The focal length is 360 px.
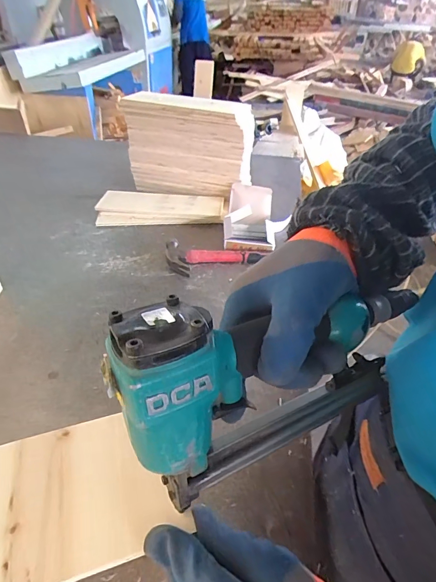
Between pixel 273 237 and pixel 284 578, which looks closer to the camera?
pixel 284 578

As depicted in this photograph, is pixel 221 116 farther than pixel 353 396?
Yes

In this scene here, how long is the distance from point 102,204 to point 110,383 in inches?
35.13

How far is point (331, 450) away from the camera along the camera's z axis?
406 mm

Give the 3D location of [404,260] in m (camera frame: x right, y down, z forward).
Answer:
(0.147, -0.024, 0.286)

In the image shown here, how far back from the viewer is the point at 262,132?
1.428 m

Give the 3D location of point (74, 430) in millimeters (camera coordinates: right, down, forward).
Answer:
(-129, 125, 326)

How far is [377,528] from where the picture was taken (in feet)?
1.126

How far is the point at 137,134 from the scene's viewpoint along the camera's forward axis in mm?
1054

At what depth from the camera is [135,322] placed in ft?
0.667

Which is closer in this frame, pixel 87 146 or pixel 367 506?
pixel 367 506

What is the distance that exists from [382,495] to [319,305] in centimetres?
22.2

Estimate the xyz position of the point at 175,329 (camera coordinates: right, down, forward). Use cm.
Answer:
(-2.3, 2.1, 19.9)

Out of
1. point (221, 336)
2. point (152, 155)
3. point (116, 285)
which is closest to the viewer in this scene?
point (221, 336)

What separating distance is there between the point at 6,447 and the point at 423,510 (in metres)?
0.352

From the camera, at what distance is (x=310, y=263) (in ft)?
0.812

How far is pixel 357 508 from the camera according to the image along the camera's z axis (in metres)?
0.382

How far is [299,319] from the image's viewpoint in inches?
8.99

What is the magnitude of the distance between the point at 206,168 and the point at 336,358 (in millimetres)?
902

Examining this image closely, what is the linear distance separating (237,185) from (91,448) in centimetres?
86.8

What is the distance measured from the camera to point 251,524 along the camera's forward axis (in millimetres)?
448

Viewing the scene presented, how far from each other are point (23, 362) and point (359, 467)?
540mm

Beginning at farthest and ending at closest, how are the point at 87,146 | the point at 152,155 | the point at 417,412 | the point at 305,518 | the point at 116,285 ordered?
the point at 87,146 > the point at 152,155 > the point at 116,285 > the point at 305,518 > the point at 417,412
